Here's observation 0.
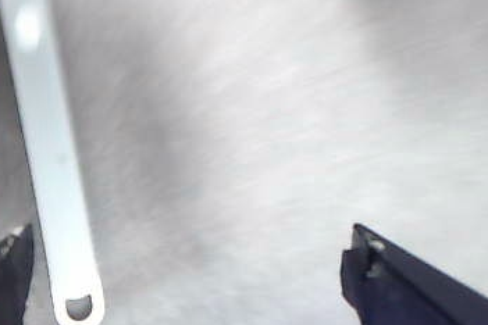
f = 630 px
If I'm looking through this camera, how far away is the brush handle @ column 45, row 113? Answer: 272 mm
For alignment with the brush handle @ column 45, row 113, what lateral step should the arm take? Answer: left 63 mm
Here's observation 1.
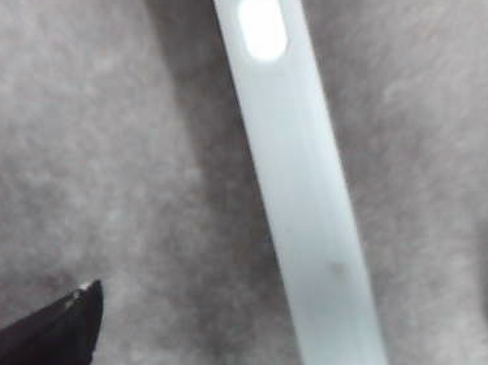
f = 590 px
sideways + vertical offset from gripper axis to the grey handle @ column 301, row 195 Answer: left 1 mm / up 23 mm
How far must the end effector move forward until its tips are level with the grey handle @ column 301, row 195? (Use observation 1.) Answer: 6 mm
